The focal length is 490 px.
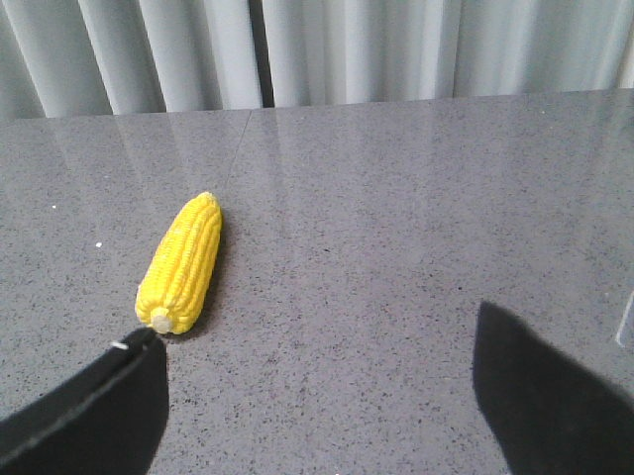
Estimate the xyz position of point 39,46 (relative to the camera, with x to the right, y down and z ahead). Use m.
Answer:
(-0.406, -0.266, 0.727)

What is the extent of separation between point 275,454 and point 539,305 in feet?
0.768

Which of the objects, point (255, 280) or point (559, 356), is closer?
point (559, 356)

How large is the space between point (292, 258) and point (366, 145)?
0.240 meters

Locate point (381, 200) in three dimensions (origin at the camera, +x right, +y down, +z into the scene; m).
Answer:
(0.074, -0.028, 0.529)

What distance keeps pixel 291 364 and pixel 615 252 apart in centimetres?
30.3

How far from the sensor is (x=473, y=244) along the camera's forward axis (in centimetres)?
45.7

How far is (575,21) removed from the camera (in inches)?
27.30

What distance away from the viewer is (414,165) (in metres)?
0.586

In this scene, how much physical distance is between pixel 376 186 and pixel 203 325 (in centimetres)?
25.7

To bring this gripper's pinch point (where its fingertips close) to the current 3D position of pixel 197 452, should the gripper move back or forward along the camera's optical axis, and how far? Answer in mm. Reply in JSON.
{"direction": "forward", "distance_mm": 192}

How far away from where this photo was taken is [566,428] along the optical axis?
0.260 feet

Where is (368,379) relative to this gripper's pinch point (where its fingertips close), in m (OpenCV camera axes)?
(0.035, 0.076, 0.227)

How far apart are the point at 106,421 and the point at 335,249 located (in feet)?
1.254

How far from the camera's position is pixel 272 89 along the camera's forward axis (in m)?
0.769

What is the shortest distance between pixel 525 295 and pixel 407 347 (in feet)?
0.375

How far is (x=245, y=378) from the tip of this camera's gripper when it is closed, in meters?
0.253

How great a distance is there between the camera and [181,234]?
0.419 meters

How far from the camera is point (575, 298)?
394 mm

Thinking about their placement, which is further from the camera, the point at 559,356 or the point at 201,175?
the point at 201,175

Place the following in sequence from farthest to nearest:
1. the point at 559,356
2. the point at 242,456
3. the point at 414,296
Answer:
the point at 414,296
the point at 242,456
the point at 559,356

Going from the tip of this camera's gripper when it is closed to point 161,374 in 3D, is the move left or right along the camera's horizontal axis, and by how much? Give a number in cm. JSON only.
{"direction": "left", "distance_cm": 3.7}

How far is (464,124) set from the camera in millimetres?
667

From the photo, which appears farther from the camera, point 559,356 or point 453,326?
point 453,326

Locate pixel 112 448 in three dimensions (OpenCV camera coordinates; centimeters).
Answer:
(-3.6, 4.0, 8.9)

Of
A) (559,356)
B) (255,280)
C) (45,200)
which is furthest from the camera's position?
(45,200)

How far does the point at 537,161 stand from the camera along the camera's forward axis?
0.573 metres
